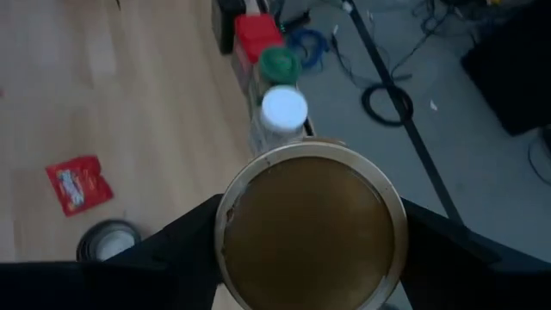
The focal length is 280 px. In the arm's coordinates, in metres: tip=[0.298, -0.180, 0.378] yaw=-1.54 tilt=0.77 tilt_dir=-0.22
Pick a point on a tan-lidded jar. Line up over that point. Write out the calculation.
Tan-lidded jar: at (311, 226)
Where the gripper would land: (305, 204)
Gap right in the image ~ -0.006 m, after correcting for the viewing angle (in raw pixels, the point is right of the landing spot)
Gap up in the image ~ -0.012 m
Image right, in the arm's axes = (cos(yaw), sin(yaw)) = (cos(-1.54), sin(-1.54)) = (0.031, -1.000)
Image up, in the arm's axes = (-sin(yaw), cos(yaw)) = (1.000, 0.031)
Move = gap right * image right + gap up * image up = -0.006 * (0.031, -1.000) + (-0.012) * (1.000, 0.031) = (-0.012, 0.006) m
Goal = tip + move = (0.298, -0.180) + (-0.012, 0.006) = (0.286, -0.174) m
Distance to move = sqrt((-0.012)**2 + 0.006**2) = 0.013 m
Lined up before moving (within 0.02 m)? 0.013 < 0.02, so yes
